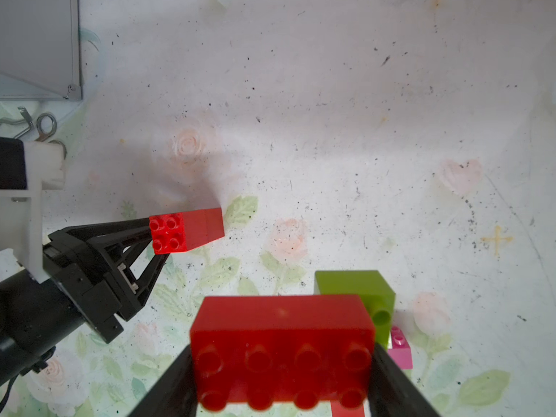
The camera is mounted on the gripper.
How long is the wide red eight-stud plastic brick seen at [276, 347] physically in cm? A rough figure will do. 6
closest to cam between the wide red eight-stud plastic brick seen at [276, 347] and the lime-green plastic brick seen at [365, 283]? wide red eight-stud plastic brick
